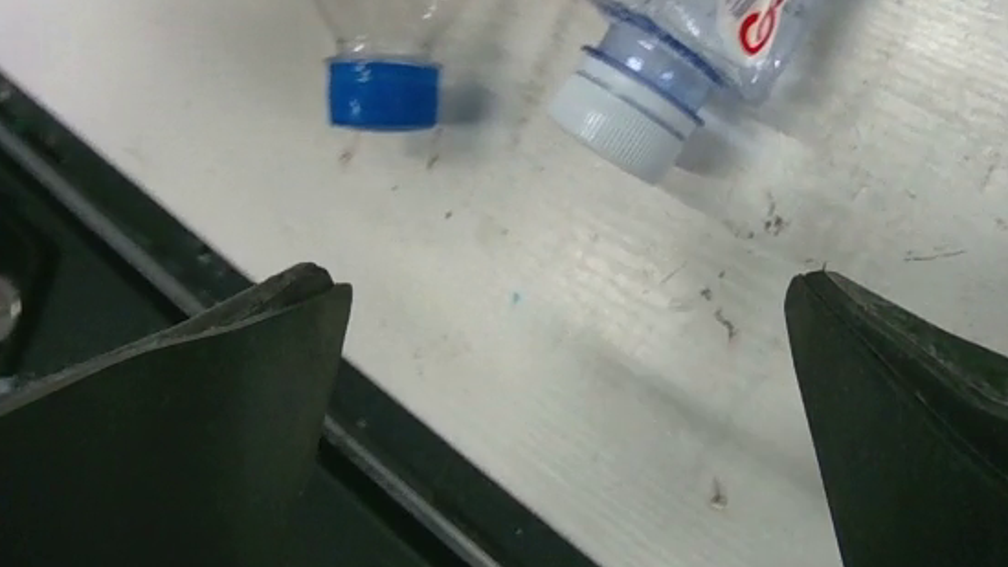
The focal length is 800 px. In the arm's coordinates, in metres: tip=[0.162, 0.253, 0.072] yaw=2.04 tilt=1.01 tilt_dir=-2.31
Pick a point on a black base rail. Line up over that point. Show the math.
Black base rail: pixel (85, 226)
Spot straight below the gripper: (695, 266)
Gap right in the image ≈ -0.281 m
Gap up in the image ≈ 0.010 m
Image right, in the arm's axes = (cos(yaw), sin(yaw)) = (cos(2.04), sin(2.04)) = (-0.452, 0.892)
Image up, in the arm's axes = (-sin(yaw), cos(yaw)) = (-0.892, -0.452)
Move = gap right · image right + gap up · image up = -0.281 · (-0.452, 0.892) + 0.010 · (-0.892, -0.452) = (0.118, -0.255) m
New position = tip + move = (0.162, 0.253) + (0.118, -0.255) = (0.280, -0.002) m
Length of the move = √(0.118² + (-0.255)²) = 0.281 m
Lined up already (within 0.02 m)? 0.281 ≥ 0.02, so no
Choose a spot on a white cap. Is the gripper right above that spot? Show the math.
White cap: pixel (627, 116)
Spot straight below the gripper: (695, 266)
Gap right in the image ≈ -0.002 m
Gap up in the image ≈ 0.035 m
Image right, in the arm's axes = (cos(yaw), sin(yaw)) = (cos(2.04), sin(2.04)) = (-0.452, 0.892)
Image up, in the arm's axes = (-sin(yaw), cos(yaw)) = (-0.892, -0.452)
Move = gap right · image right + gap up · image up = -0.002 · (-0.452, 0.892) + 0.035 · (-0.892, -0.452) = (-0.030, -0.018) m
New position = tip + move = (0.162, 0.253) + (-0.030, -0.018) = (0.132, 0.235) m
Length of the move = √((-0.030)² + (-0.018)²) = 0.035 m
Lined up (within 0.02 m)? 0.035 ≥ 0.02, so no
